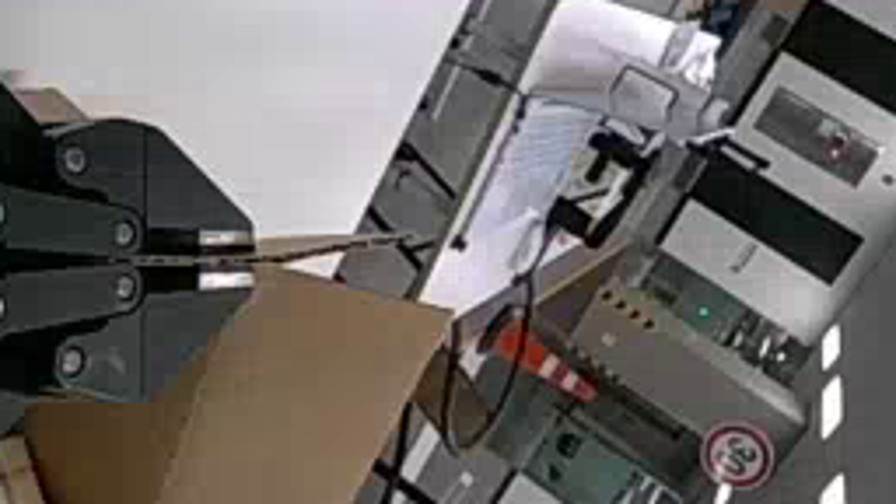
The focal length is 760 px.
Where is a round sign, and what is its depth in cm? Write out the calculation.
Pixel: (736, 456)
Opposite edges: (705, 456), (771, 456)
Size in the image = 771 - 705 = 66 px
True size ~ 42.1 cm
Distance from the camera = focal length * true size / size in the image = 760 * 42.1 / 66 = 484.8 cm
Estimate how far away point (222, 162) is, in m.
0.389
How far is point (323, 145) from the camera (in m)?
0.463
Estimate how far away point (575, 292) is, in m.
7.931
